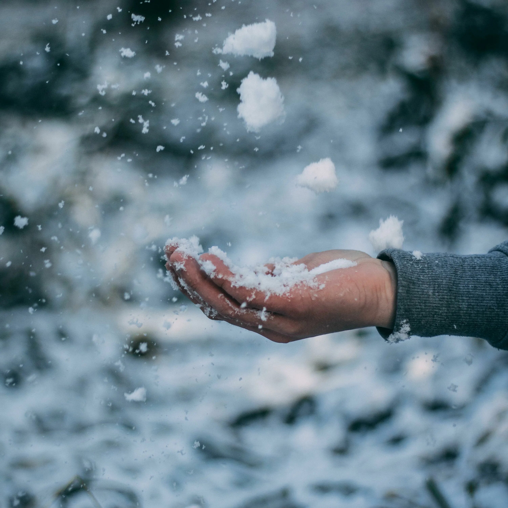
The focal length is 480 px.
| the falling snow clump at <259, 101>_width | 3 centimetres. |
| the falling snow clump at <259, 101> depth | 38 centimetres. |
